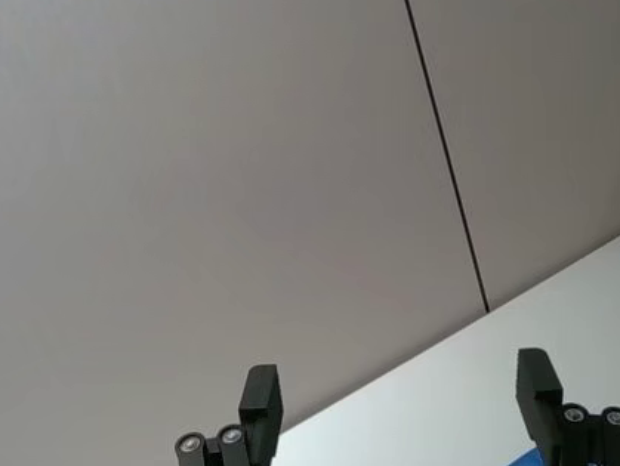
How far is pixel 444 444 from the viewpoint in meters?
0.466

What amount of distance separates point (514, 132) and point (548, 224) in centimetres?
11.6

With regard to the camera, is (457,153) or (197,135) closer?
(197,135)

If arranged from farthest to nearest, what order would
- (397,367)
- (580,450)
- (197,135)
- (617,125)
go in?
(617,125), (397,367), (197,135), (580,450)

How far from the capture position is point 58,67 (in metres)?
0.428

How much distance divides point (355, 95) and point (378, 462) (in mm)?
305

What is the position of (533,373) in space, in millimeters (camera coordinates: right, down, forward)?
(65, 41, 169)

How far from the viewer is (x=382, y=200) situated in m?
0.543

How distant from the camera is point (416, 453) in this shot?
468 mm

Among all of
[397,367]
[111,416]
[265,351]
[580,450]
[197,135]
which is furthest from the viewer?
[397,367]

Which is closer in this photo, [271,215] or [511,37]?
[271,215]

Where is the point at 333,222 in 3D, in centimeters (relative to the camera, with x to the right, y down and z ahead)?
(2.2, -1.0, 53.2)

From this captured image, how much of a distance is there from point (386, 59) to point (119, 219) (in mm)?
263

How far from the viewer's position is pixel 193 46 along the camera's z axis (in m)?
0.453

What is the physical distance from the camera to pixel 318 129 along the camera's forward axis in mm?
505

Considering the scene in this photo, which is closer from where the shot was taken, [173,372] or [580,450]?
[580,450]

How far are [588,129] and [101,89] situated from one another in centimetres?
48.9

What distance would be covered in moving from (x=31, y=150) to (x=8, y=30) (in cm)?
8.4

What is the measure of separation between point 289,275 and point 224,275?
0.058m

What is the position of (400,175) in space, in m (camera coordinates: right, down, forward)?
(0.085, -0.054, 0.543)

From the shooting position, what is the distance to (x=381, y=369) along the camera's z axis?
23.06 inches

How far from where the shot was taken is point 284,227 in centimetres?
51.7

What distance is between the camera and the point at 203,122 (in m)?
0.471
